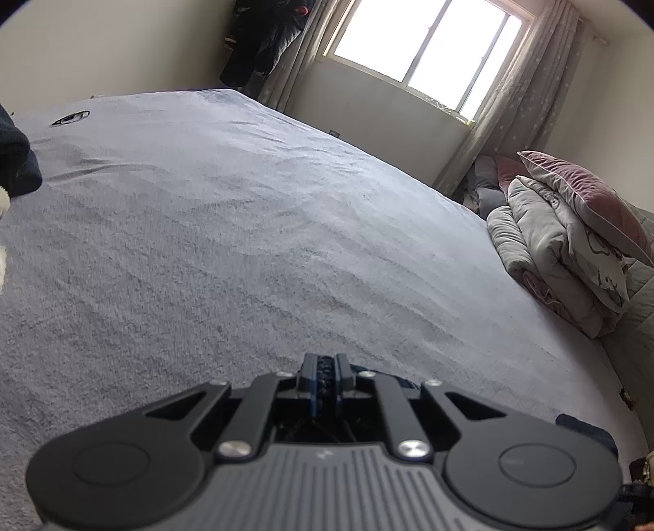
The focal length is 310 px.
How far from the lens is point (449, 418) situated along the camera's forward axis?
7.0 cm

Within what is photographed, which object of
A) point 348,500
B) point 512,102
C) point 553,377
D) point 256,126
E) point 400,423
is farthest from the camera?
point 512,102

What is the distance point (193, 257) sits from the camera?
301 millimetres

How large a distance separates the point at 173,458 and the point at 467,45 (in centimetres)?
276.3

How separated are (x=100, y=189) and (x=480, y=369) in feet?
1.87

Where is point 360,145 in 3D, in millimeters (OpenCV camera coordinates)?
(284, -1112, 2199)

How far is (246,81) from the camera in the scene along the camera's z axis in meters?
1.78

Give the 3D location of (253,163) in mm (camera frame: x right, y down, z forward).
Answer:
(-149, -259, 593)

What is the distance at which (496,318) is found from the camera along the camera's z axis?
0.51m

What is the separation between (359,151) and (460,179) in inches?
45.48

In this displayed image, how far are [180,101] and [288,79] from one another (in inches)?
54.54

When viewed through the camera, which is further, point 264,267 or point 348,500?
point 264,267

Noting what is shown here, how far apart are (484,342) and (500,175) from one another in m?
1.81

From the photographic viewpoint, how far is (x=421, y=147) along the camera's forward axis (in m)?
2.09

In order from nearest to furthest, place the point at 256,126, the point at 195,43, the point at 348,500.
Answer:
the point at 348,500 → the point at 256,126 → the point at 195,43

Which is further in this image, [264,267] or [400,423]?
[264,267]

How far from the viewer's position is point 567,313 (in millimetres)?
741

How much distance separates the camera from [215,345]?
9.17 inches

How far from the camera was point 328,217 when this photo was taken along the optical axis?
1.720 ft

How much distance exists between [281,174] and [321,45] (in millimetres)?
2013

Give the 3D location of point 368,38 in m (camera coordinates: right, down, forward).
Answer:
(0.349, -1.959, 1.778)

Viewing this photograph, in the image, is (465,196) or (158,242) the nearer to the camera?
(158,242)

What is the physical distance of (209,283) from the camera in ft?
0.93
